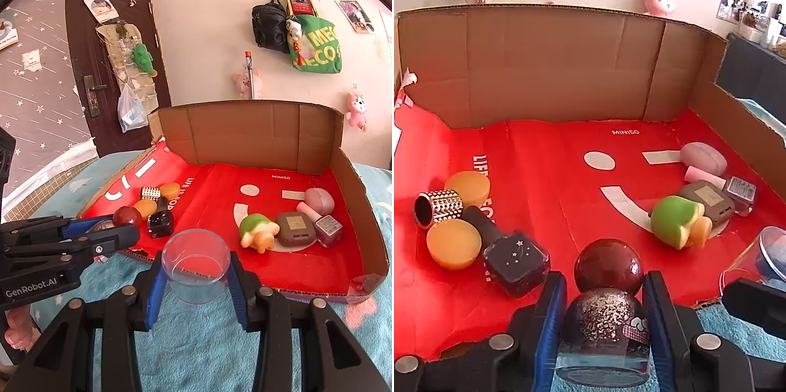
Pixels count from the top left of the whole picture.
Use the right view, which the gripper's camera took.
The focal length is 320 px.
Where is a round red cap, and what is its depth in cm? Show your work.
Position in the image: (609, 265)
Edge pixels: (575, 262), (643, 271)
Size in the image = √((643 − 575)² + (271 − 262)²) = 69 px
Actual size ≈ 2.5 cm
Depth = focal length × actual size / size in the image = 320 × 2.5 / 69 = 11.6 cm
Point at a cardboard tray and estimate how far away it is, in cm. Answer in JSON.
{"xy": [554, 51], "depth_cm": 30.1}
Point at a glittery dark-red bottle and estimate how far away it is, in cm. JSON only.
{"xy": [606, 338], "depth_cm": 9.0}
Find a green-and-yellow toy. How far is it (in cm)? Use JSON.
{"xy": [678, 222], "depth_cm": 23.1}
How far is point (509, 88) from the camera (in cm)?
31.1
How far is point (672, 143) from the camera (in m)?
0.38
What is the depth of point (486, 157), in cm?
29.2
